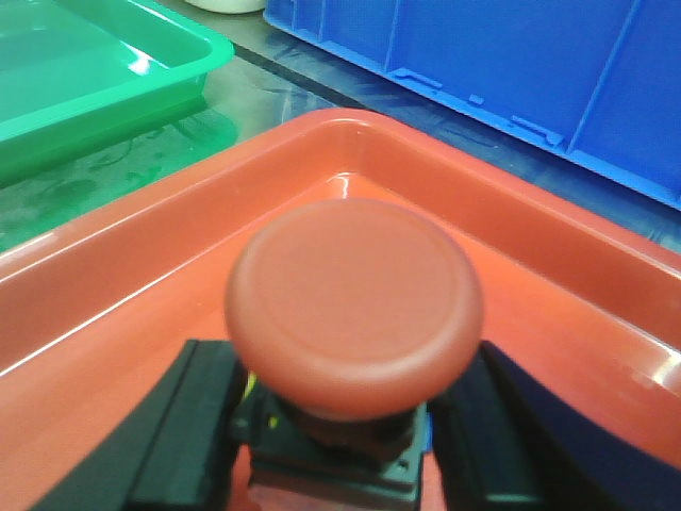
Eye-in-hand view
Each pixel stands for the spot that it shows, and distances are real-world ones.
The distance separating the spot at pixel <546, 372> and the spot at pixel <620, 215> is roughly 12.9 cm.
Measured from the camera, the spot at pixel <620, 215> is 29.0 cm away.
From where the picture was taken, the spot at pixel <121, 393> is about 18.3 cm away.
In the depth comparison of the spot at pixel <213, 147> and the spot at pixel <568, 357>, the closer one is the spot at pixel <568, 357>.
